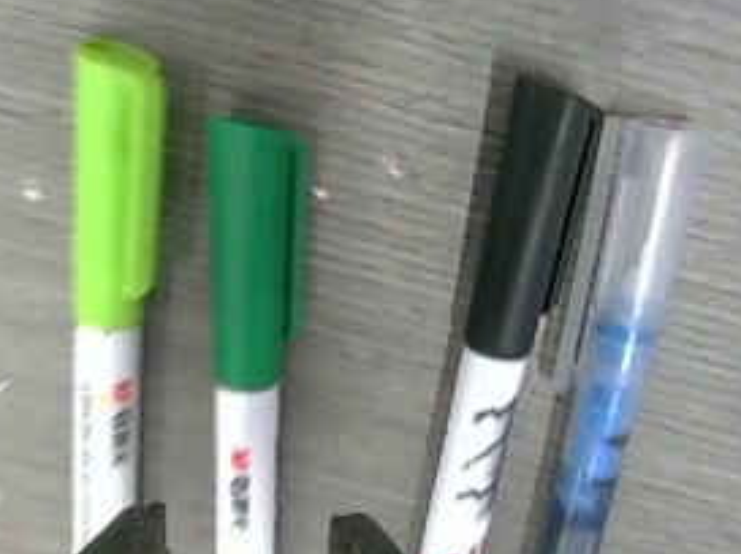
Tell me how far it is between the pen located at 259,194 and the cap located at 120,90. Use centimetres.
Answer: Approx. 2.4 cm
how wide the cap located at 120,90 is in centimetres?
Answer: Approx. 1.2 cm
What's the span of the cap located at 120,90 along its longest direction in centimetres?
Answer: Approx. 4.2 cm
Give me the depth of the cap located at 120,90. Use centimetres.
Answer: Approx. 14.9 cm
